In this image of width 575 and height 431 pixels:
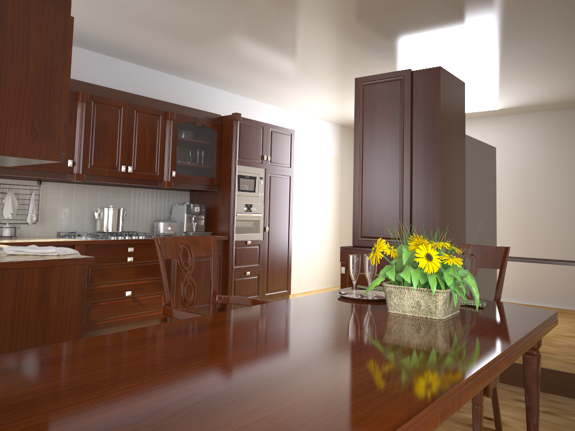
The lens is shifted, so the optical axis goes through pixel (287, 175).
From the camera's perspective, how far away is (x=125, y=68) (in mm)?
4680

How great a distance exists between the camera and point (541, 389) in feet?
10.0

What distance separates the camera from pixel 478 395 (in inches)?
61.3

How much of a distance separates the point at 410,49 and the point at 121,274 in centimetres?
298

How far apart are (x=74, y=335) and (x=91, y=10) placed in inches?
90.4

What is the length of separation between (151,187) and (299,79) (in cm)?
186

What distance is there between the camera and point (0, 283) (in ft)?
6.75

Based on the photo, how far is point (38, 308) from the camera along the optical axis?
2.18 meters

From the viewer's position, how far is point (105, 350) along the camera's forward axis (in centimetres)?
100

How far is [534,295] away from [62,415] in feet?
21.8

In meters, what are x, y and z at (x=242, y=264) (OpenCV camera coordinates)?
(-0.46, 0.90, 5.03)

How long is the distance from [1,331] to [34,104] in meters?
0.98

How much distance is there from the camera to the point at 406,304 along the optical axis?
145 centimetres

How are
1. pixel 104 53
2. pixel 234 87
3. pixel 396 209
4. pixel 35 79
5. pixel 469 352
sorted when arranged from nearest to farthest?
pixel 469 352, pixel 35 79, pixel 396 209, pixel 104 53, pixel 234 87

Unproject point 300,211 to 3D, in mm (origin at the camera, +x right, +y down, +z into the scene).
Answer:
(173, 494, 6800)

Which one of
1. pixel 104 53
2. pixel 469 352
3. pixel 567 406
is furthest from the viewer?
pixel 104 53

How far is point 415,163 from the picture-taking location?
3808 mm

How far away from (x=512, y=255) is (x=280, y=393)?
641cm

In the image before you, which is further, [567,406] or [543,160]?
[543,160]

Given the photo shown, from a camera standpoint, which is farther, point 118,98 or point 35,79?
point 118,98

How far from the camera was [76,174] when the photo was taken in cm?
373

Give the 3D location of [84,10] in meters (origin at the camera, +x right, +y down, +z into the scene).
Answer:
(-1.44, -1.17, 3.52)

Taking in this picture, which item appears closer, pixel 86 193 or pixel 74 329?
pixel 74 329
